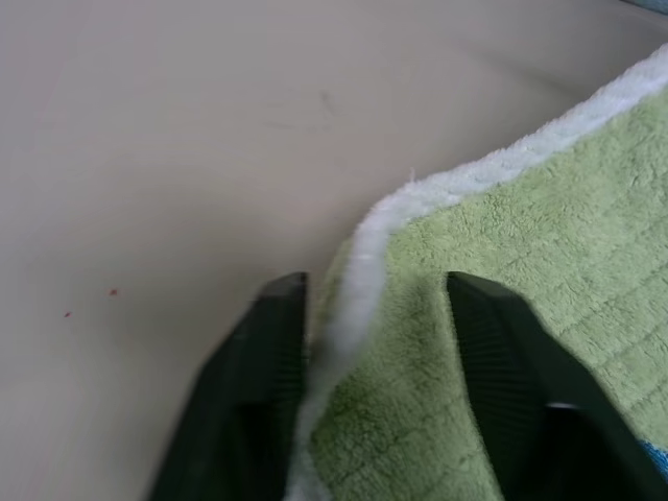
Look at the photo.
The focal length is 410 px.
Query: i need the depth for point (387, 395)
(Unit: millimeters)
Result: 94 millimeters
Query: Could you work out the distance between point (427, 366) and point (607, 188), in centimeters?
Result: 7.5 centimeters
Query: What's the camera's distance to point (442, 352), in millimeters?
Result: 100 millimeters
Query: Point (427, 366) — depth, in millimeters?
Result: 98 millimeters
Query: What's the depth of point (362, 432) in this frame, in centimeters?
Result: 9.0 centimeters
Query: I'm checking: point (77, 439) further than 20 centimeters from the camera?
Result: no
